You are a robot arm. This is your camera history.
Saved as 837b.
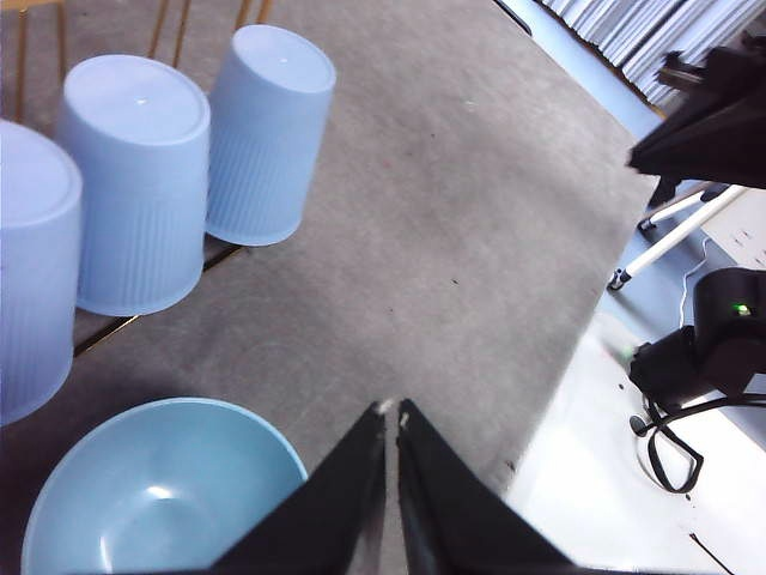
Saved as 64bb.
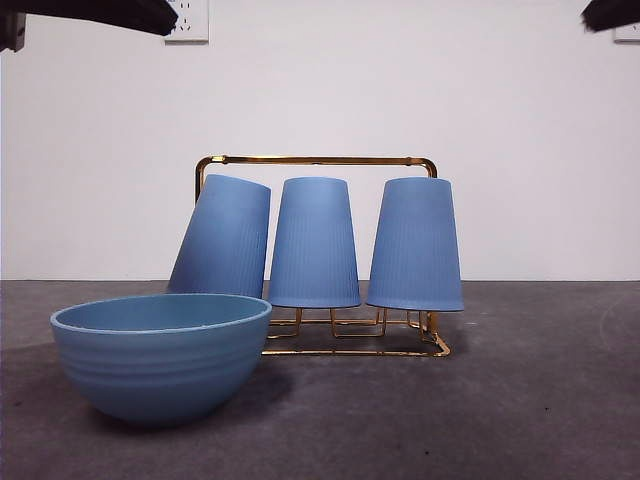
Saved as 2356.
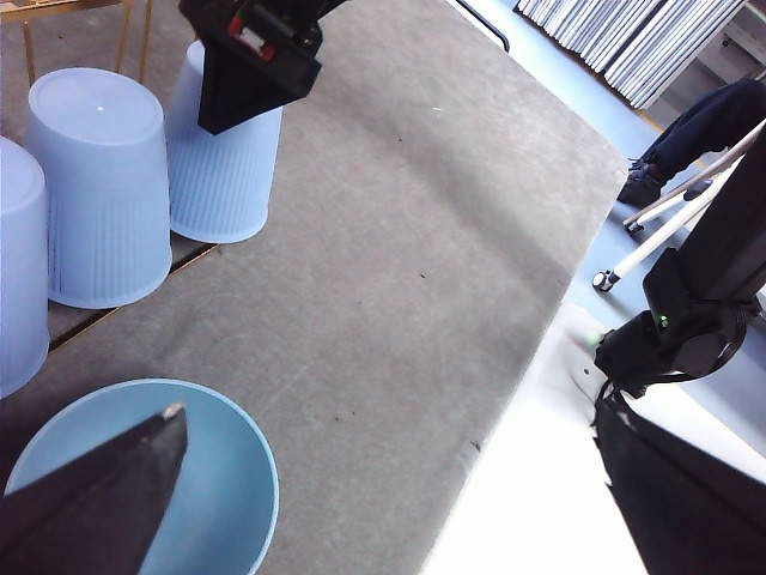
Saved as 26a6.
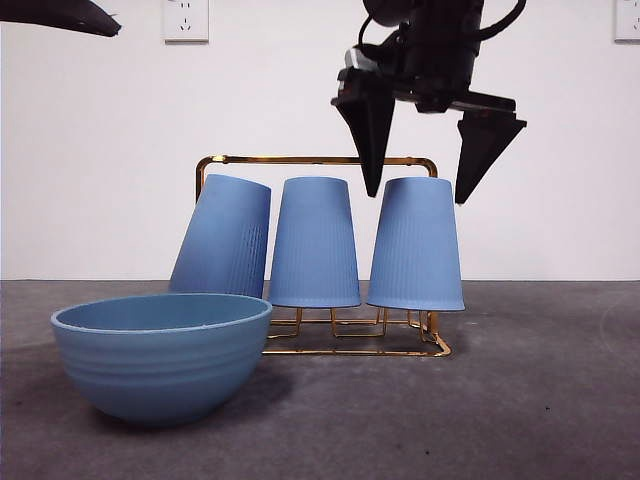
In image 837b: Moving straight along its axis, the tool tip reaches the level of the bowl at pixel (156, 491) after 12.2 cm.
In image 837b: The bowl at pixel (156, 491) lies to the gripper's left.
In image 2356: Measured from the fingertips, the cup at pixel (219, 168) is 25.6 cm away.
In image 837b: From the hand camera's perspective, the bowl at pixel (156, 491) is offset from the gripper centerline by 12.6 cm down.
